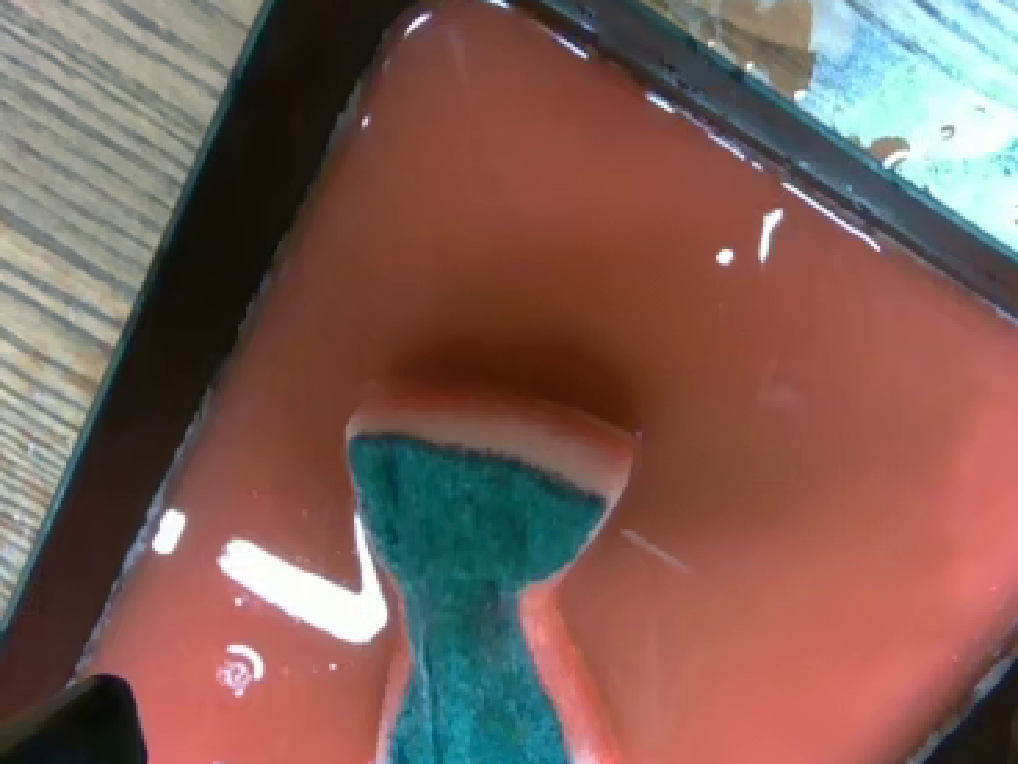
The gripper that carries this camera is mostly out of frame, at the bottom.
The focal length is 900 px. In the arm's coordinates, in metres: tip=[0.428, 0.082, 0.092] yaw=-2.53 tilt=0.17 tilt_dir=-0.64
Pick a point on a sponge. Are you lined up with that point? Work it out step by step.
Sponge: at (493, 474)
Spot straight below the gripper: (594, 485)
Offset right in the picture ≈ -0.018 m
Offset up in the picture ≈ 0.002 m
Picture right, in the arm's axes = (cos(yaw), sin(yaw)) = (cos(-2.53), sin(-2.53)) = (-0.819, -0.574)
Picture up, in the arm's axes = (-sin(yaw), cos(yaw)) = (0.574, -0.819)
Move = offset right * picture right + offset up * picture up = -0.018 * (-0.819, -0.574) + 0.002 * (0.574, -0.819) = (0.016, 0.009) m
Target = tip + move = (0.428, 0.082) + (0.016, 0.009) = (0.444, 0.091) m
Distance to move = sqrt(0.016^2 + 0.009^2) = 0.018 m
Lined up (within 0.02 m)? 0.018 < 0.02, so yes
